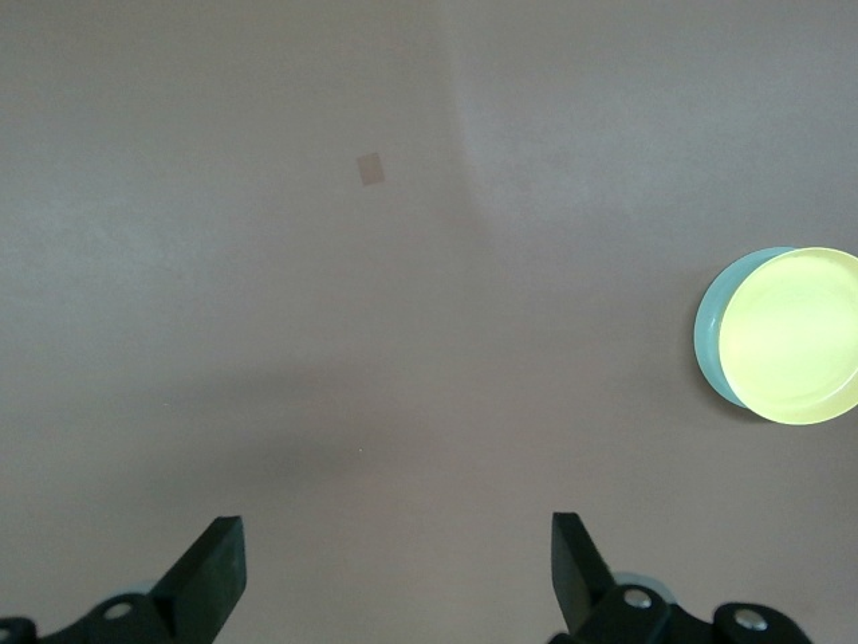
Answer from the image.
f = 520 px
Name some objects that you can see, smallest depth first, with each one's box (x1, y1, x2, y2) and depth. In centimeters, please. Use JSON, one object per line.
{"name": "yellow bowl", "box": [719, 248, 858, 425], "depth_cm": 53.9}
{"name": "light blue bowl", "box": [694, 247, 795, 408], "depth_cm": 54.3}

